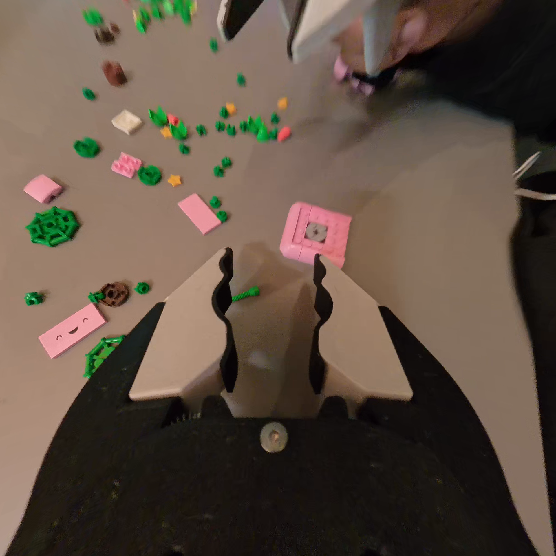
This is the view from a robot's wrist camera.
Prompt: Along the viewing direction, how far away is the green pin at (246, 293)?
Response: 158mm

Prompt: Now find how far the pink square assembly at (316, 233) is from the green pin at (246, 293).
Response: 69mm

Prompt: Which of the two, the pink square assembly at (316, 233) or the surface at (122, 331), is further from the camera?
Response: The pink square assembly at (316, 233)

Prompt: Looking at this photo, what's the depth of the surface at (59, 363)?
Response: 135mm

